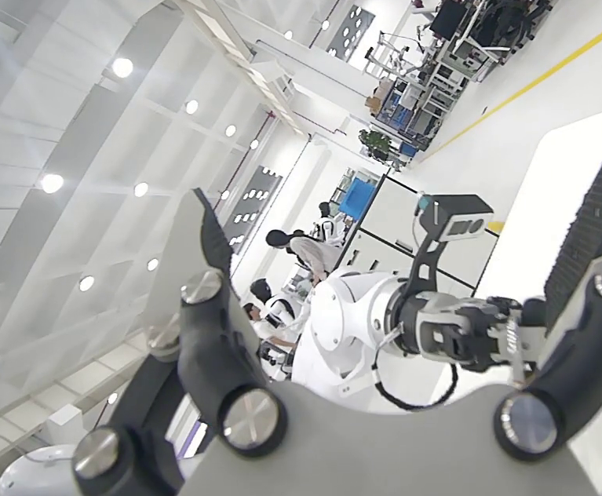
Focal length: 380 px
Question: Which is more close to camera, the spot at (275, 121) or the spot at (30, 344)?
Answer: Depth-wise, of the spot at (275, 121) and the spot at (30, 344), the nearer is the spot at (30, 344).

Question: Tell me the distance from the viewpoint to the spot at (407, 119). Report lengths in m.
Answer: The photo places the spot at (407, 119) at a depth of 5.21 meters.

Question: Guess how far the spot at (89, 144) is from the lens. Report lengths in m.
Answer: The spot at (89, 144) is at a depth of 4.05 meters.

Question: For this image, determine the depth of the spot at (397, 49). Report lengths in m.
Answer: Measured from the camera, the spot at (397, 49) is 5.05 meters away.

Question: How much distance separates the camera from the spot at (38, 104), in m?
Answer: The range from the camera to the spot at (38, 104) is 3.32 meters.

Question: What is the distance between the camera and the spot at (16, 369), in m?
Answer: Along the camera's viewing axis, the spot at (16, 369) is 4.85 meters out.

